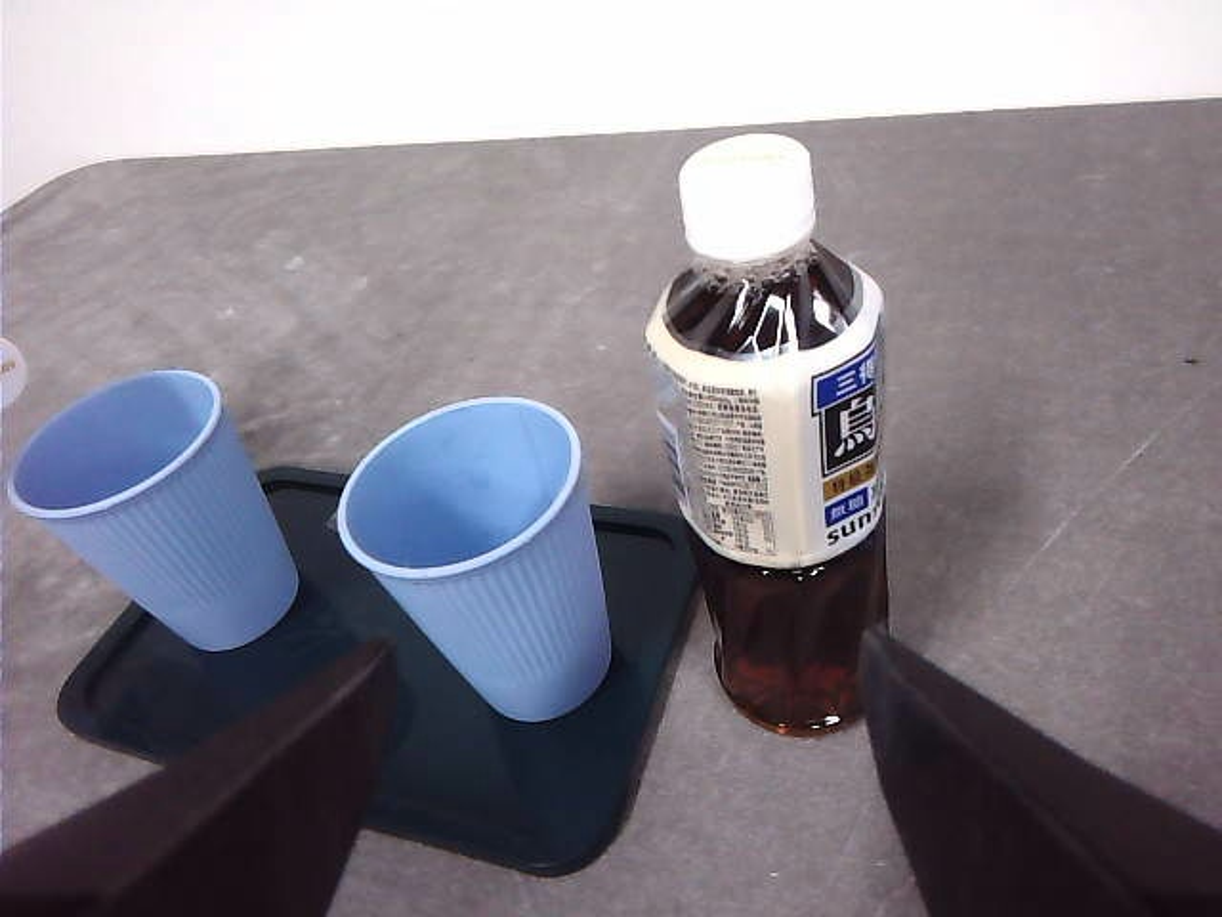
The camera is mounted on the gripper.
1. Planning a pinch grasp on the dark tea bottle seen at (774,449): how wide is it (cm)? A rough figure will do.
6 centimetres
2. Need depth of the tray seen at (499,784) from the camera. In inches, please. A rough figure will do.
12 inches
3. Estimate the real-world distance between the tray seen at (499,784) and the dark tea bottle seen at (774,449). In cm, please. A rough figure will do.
18 centimetres
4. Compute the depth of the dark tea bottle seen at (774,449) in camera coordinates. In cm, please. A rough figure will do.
21 centimetres
